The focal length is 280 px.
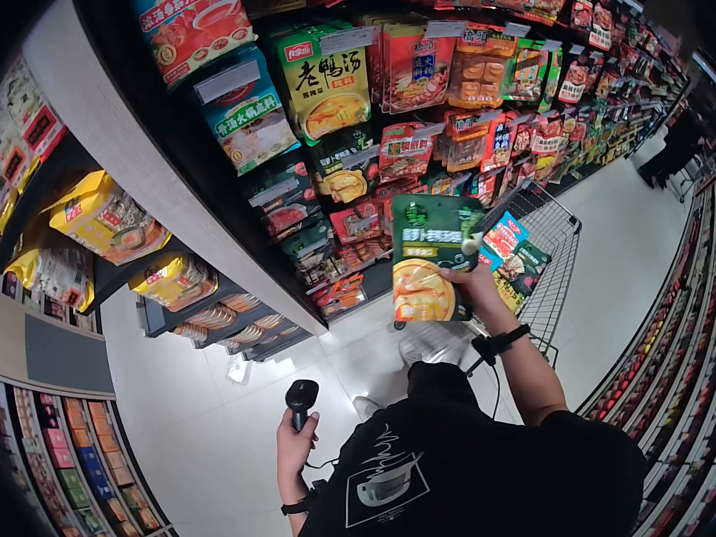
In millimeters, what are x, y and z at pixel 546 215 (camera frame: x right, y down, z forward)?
(929, -266, 1111)

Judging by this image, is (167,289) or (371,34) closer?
(371,34)

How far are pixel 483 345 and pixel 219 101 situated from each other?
699mm

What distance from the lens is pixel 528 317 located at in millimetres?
985

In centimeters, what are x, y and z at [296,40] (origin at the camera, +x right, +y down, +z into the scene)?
(-13.4, -45.7, 40.0)

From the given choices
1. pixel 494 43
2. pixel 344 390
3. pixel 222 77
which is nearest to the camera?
pixel 222 77

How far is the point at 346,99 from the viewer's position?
533 mm

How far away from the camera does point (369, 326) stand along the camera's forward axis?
1.561m

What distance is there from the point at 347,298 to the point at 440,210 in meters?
1.041

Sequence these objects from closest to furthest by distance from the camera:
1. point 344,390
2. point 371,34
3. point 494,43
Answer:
point 371,34 → point 494,43 → point 344,390

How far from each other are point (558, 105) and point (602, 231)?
1.475 m

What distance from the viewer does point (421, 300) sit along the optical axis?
53.1cm

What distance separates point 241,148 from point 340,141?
0.934 ft

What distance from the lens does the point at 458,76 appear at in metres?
0.594

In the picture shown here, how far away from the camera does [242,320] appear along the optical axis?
0.985m

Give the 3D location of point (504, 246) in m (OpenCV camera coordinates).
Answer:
(0.697, -0.108, 1.179)

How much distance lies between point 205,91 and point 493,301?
606mm

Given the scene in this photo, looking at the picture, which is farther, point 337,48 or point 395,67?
point 395,67

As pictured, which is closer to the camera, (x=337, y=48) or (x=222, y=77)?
(x=222, y=77)

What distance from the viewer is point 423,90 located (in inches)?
21.86

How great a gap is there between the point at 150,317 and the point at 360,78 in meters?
0.892

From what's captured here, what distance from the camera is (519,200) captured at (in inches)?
46.76

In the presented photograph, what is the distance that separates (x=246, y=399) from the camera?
1.522m
